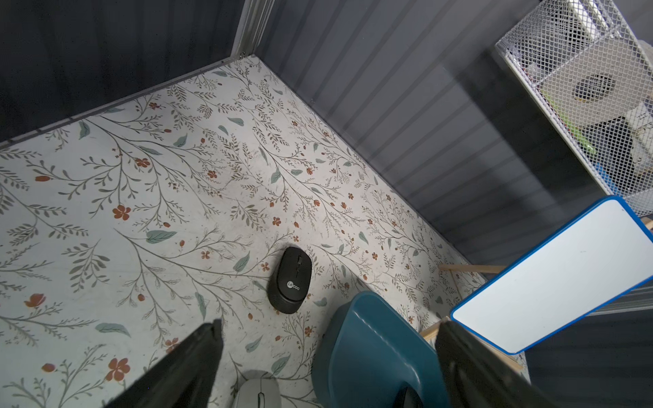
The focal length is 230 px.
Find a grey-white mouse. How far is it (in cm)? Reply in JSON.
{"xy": [259, 394], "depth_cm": 26.6}
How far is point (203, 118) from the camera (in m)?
0.42
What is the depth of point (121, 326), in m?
0.24
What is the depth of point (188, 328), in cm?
27.6
